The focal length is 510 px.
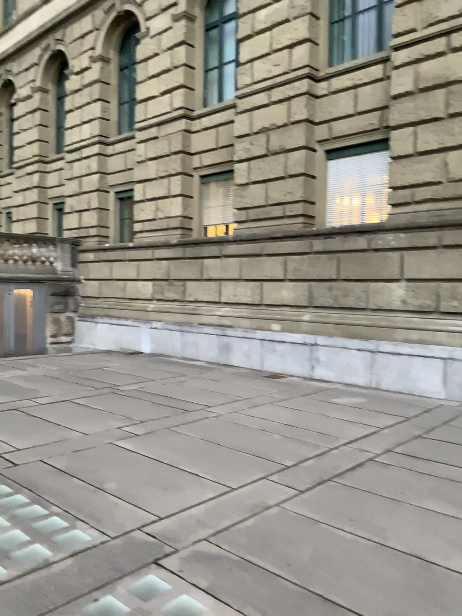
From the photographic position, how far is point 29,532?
320cm

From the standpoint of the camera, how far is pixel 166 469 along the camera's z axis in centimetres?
436

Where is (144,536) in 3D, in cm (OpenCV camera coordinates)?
(-54, 147, 320)

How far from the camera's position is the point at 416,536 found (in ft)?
10.7

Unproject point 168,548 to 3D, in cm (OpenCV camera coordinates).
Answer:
(-37, 148, 305)

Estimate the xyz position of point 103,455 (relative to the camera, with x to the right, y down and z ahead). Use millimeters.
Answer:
(-1149, 1394, 4641)

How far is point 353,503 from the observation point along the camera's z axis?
378cm

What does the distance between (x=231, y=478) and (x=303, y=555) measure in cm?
128

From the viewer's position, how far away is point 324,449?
4922 mm

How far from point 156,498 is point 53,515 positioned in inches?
28.8

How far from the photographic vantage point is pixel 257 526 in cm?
337

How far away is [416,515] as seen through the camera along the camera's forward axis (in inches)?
142

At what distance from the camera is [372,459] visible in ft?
15.4

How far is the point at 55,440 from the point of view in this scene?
499 cm
